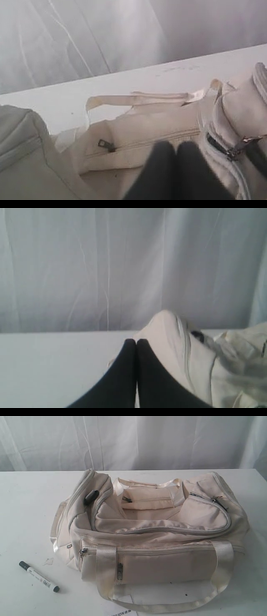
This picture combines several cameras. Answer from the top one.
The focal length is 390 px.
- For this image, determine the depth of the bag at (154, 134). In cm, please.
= 57.9
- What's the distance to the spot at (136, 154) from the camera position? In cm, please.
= 57.5
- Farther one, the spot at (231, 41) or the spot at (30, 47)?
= spot at (30, 47)
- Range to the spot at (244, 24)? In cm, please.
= 76.6
